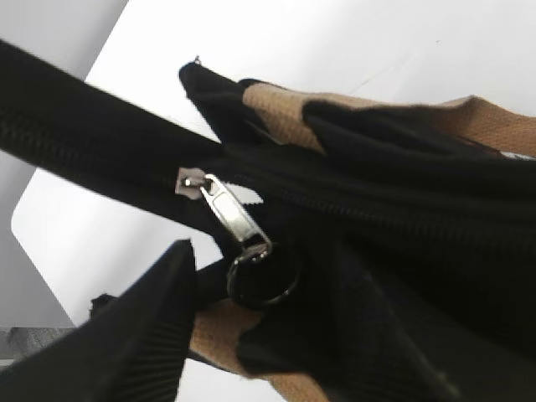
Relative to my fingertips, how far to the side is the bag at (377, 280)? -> right by 2.4 cm
